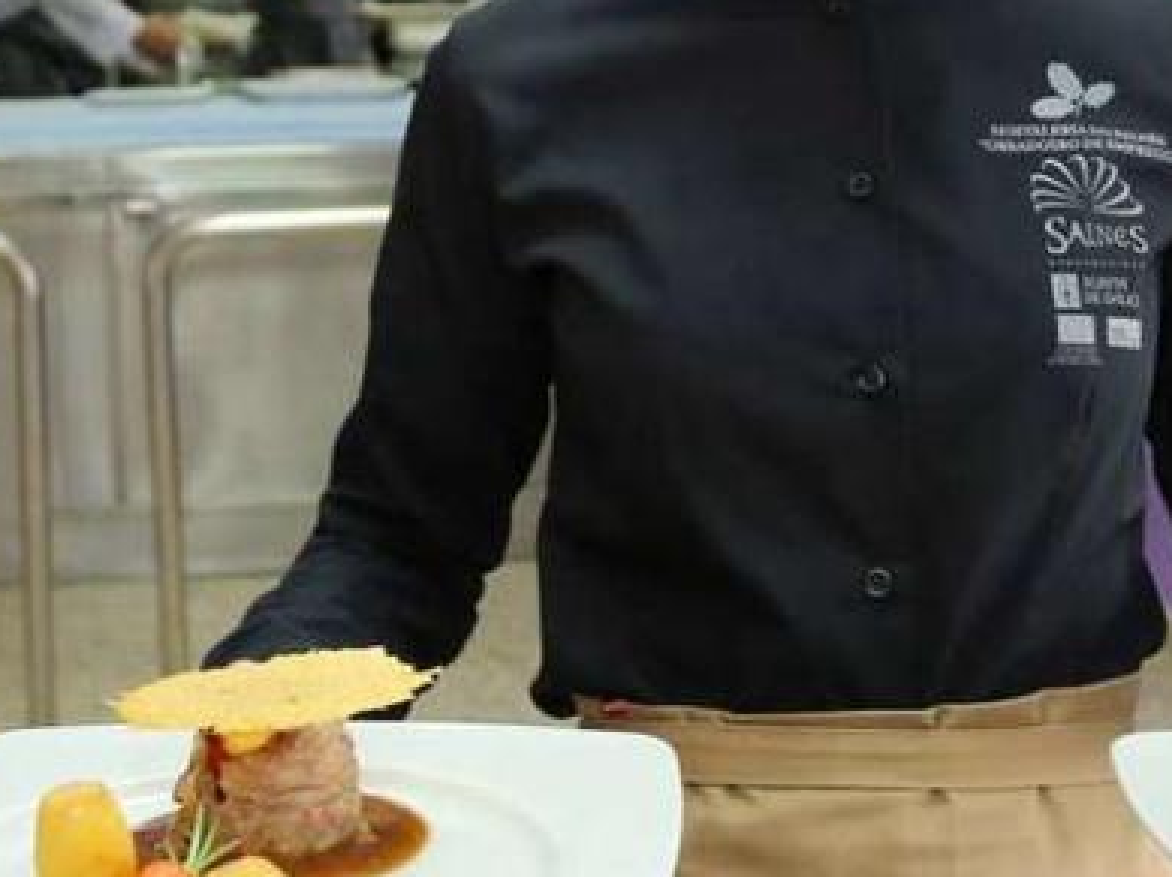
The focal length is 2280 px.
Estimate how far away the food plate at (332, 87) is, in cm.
520.3
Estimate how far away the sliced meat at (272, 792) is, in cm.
97.5
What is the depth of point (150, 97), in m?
5.082
